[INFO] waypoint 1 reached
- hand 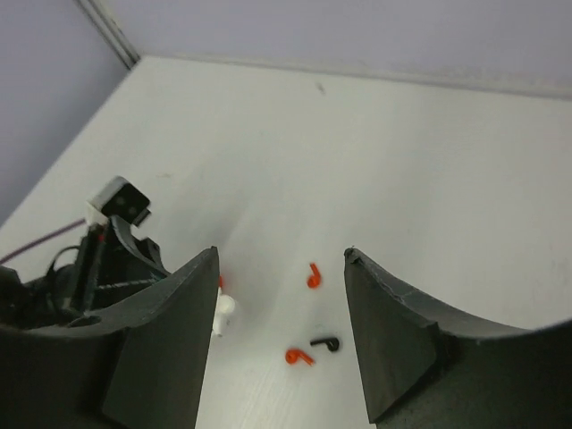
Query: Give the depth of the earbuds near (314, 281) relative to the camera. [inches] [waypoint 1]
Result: 16.2 in
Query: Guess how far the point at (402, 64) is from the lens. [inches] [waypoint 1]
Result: 20.5 in
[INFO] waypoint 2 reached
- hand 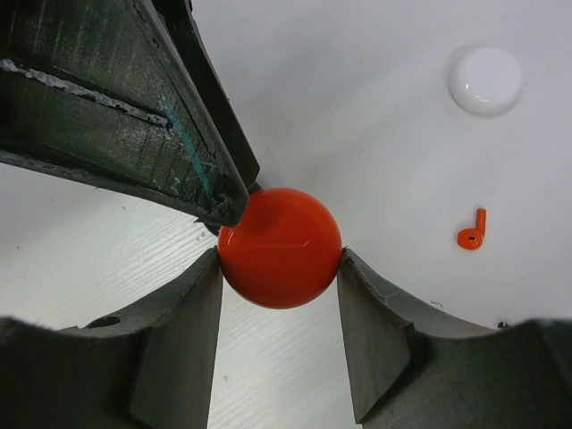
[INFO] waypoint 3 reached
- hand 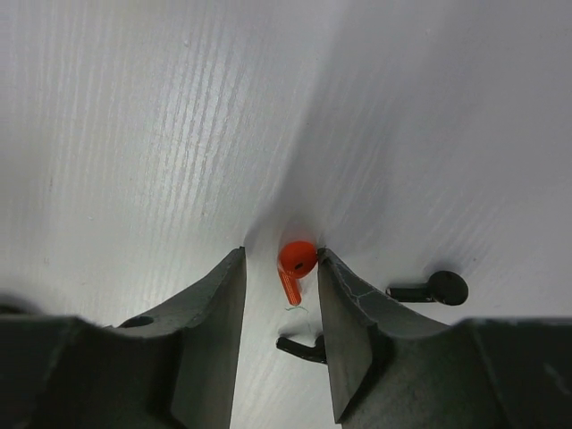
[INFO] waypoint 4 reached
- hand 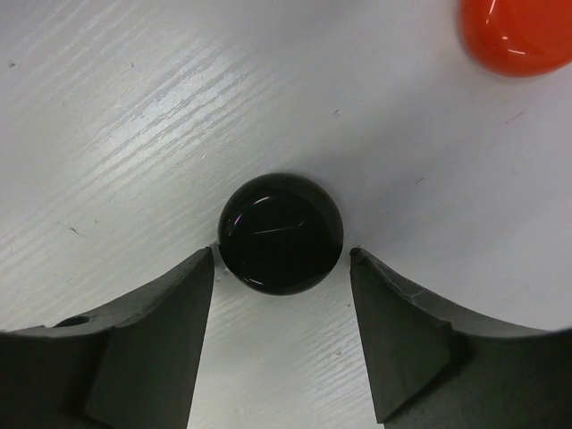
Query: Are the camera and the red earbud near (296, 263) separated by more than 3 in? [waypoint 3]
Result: Yep
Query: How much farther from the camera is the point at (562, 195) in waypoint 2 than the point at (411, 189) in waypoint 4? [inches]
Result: 4.0 in
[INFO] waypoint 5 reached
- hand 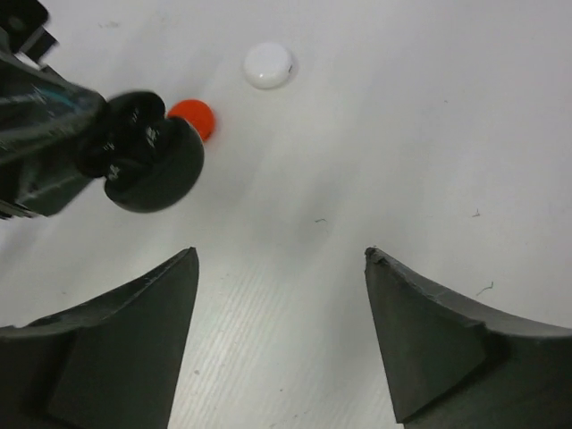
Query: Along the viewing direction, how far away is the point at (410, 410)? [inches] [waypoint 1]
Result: 3.0 in
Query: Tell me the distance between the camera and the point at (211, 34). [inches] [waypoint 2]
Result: 11.4 in
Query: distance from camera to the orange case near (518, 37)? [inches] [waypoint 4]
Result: 4.5 in
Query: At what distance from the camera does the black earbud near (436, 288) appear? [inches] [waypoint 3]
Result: 5.7 in
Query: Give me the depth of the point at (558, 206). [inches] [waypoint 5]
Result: 10.5 in
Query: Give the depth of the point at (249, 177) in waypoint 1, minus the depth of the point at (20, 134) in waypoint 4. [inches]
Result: 15.1 in
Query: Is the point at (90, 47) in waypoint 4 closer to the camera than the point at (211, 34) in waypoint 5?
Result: Yep
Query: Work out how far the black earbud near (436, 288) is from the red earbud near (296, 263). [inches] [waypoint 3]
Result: 2.3 in
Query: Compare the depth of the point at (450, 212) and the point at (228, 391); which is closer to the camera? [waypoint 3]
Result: The point at (228, 391)
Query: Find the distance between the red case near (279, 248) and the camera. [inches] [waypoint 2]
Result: 5.1 in
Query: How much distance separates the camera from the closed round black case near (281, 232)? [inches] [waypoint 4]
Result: 5.1 in
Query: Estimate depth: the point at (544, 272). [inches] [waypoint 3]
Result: 5.7 in
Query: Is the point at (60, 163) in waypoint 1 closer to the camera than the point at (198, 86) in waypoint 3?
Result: Nope
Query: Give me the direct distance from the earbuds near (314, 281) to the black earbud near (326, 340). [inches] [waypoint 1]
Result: 2.7 in
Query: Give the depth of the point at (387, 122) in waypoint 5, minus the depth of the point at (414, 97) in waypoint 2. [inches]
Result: 1.9 in
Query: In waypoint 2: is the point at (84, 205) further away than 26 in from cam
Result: Nope
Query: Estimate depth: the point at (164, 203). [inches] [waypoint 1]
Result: 21.4 in
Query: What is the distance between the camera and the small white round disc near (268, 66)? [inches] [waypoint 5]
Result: 13.1 in
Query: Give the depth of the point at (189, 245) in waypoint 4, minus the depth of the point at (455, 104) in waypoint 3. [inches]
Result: 1.2 in
